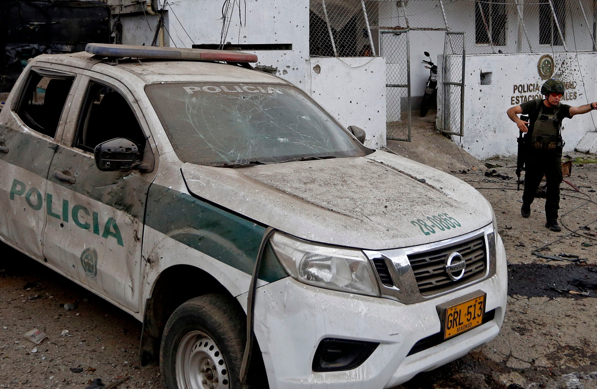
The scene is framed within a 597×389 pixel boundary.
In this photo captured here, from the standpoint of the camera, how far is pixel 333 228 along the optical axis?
9.22 feet

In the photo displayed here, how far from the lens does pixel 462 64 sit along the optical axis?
12.9 metres

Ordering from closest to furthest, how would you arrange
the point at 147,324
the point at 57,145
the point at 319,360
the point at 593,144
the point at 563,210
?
the point at 319,360, the point at 147,324, the point at 57,145, the point at 563,210, the point at 593,144

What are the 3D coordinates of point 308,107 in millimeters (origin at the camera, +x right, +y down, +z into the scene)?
(71, -595, 4329)

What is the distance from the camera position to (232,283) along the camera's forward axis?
2.91 meters

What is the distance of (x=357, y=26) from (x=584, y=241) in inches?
337

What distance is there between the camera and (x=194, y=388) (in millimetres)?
3255

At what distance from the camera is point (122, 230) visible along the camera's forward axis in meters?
3.50

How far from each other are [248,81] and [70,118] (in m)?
1.16

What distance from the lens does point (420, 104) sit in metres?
15.5

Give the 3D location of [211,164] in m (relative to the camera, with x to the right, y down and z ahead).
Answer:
(-0.46, -0.16, 3.40)

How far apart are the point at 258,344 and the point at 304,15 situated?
8.21 meters

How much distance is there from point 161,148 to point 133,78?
0.61 metres

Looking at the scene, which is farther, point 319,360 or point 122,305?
point 122,305

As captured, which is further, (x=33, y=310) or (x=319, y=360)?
(x=33, y=310)

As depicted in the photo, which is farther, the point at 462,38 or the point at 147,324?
the point at 462,38

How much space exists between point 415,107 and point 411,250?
13056 millimetres

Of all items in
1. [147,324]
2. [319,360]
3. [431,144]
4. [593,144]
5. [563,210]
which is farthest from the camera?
[593,144]

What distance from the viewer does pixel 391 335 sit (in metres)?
2.75

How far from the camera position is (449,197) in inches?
136

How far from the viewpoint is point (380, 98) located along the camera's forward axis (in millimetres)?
11861

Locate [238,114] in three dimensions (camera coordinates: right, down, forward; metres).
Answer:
(-0.37, -0.49, 3.88)

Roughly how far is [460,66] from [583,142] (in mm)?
4660
